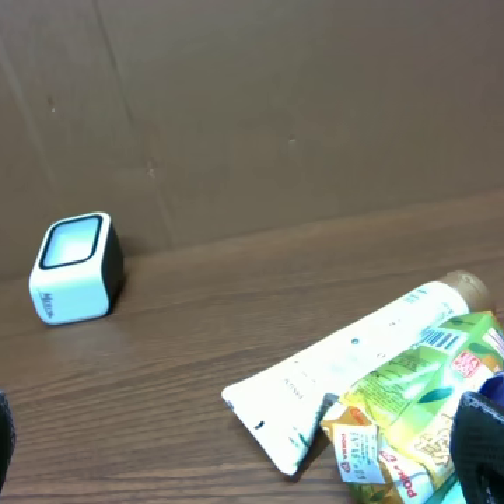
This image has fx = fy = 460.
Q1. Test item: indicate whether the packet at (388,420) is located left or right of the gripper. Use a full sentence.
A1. Measured against the claw, the packet at (388,420) lies right.

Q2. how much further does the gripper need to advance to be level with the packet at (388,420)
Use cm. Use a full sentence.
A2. The approach depth from the fingertips to the packet at (388,420) is about 12.3 cm.

